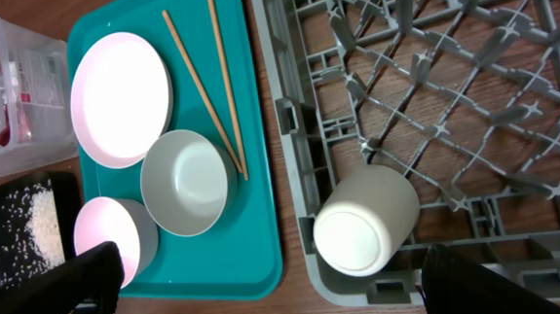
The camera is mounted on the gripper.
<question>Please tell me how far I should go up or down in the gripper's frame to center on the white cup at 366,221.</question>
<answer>2.5 inches down</answer>
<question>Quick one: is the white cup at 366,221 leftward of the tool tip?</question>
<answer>no</answer>
